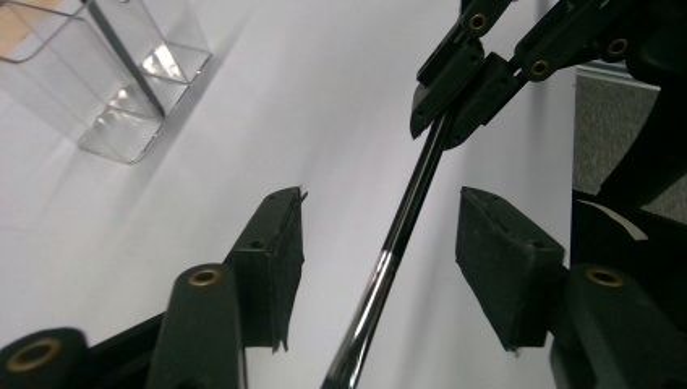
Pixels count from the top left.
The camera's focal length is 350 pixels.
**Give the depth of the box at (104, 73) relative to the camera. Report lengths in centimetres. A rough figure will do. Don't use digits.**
twenty-two centimetres

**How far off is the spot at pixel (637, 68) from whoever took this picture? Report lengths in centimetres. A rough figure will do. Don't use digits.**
twelve centimetres

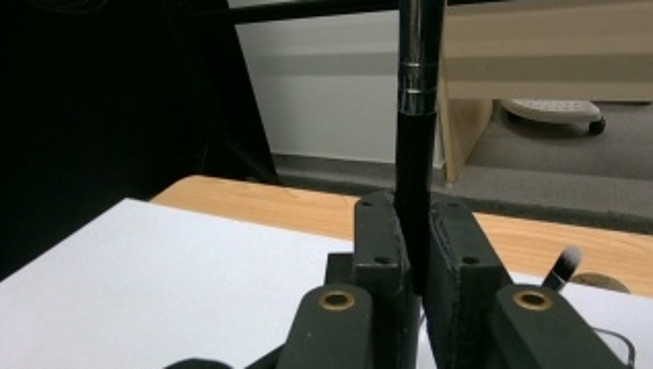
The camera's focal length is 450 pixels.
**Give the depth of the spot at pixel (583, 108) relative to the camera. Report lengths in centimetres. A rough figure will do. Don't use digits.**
one hundred sixty-three centimetres

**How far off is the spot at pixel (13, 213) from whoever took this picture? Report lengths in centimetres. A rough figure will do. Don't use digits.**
one hundred eighteen centimetres

